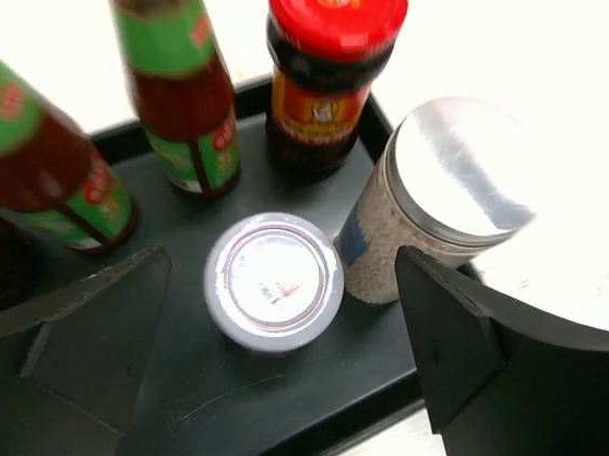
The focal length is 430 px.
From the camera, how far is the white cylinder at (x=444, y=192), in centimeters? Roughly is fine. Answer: 15 cm
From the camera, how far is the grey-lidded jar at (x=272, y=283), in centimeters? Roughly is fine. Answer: 18 cm
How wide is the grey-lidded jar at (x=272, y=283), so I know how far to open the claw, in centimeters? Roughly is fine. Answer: 6 cm
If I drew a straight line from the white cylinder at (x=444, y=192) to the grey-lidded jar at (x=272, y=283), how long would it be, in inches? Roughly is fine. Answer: 3 in
